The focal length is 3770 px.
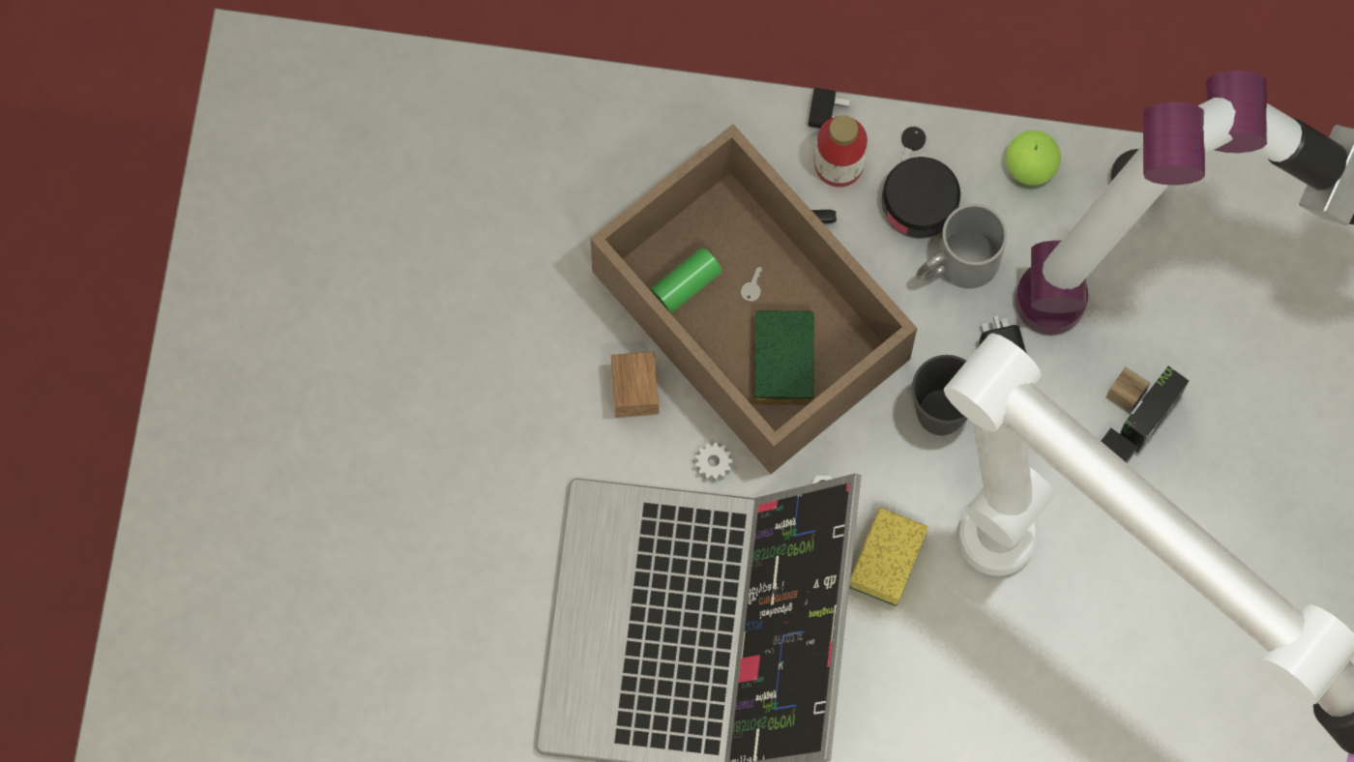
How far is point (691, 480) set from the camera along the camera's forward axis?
4.07m

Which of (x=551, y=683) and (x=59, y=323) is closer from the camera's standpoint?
(x=551, y=683)

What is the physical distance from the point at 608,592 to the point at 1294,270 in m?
0.83

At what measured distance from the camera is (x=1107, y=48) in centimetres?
505.2

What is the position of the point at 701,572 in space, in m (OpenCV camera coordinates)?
(0.026, 0.205, 4.024)

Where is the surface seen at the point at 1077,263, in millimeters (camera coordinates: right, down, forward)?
(416, -122, 3916)

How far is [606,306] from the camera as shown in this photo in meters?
4.12

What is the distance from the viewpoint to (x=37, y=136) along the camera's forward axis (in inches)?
197.44

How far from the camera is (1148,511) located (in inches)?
139.52

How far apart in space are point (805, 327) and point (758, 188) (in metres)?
0.16

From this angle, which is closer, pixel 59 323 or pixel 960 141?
pixel 960 141

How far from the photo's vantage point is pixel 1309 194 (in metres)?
3.74

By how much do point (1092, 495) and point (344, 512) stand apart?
898mm

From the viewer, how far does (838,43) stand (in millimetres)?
5054

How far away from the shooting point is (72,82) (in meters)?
5.04

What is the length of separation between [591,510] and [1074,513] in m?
0.52

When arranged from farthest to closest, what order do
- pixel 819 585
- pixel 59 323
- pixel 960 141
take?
pixel 59 323, pixel 960 141, pixel 819 585
